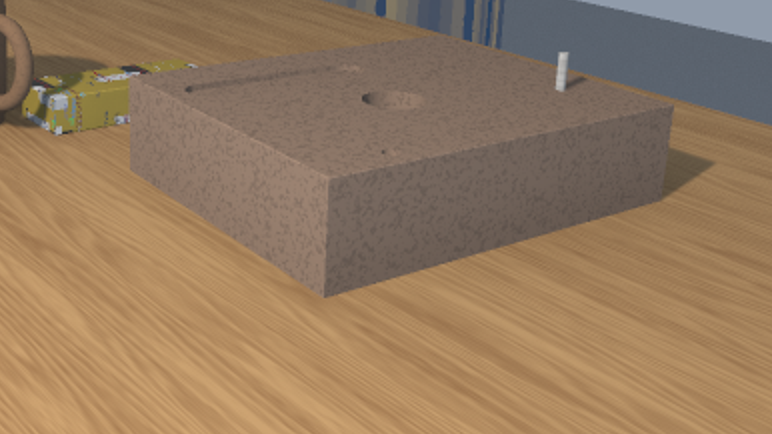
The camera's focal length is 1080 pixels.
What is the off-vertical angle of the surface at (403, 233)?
0°
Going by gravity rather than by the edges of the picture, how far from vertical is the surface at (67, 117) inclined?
0°
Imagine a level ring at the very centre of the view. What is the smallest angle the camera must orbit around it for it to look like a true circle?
68°
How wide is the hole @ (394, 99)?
33mm
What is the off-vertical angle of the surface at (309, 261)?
0°
